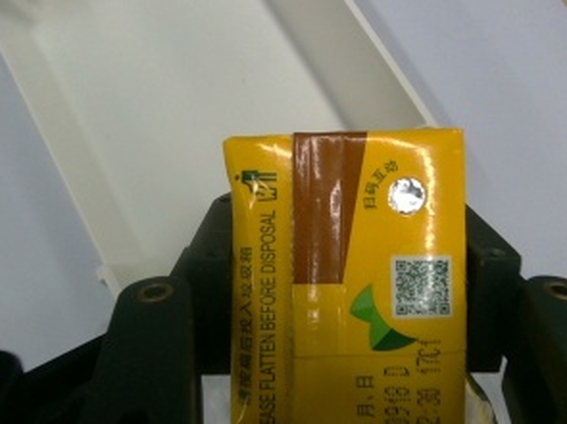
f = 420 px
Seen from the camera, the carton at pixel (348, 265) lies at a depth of 7.5 cm.
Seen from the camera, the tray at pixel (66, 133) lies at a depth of 30.3 cm.
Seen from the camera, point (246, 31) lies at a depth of 32.7 cm.
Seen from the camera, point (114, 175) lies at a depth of 30.7 cm.
